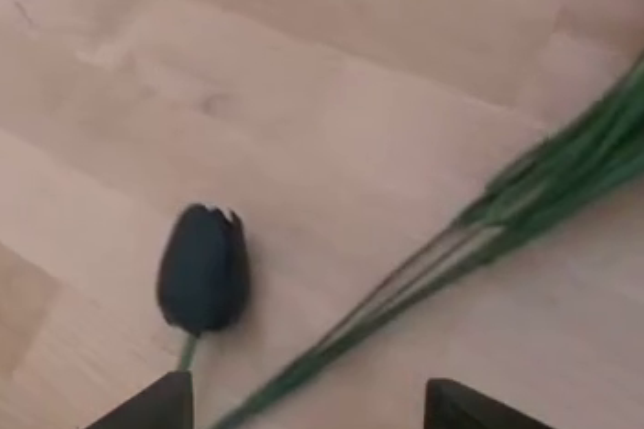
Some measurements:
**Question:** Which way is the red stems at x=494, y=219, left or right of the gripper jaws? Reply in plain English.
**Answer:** That's right.

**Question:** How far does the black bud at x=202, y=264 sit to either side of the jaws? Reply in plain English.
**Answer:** Estimate: 2.9 cm to the left.

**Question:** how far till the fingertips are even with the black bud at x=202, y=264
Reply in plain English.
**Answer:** I'd say 10.1 cm.

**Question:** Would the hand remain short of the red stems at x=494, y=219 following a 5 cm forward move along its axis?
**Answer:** Yes.

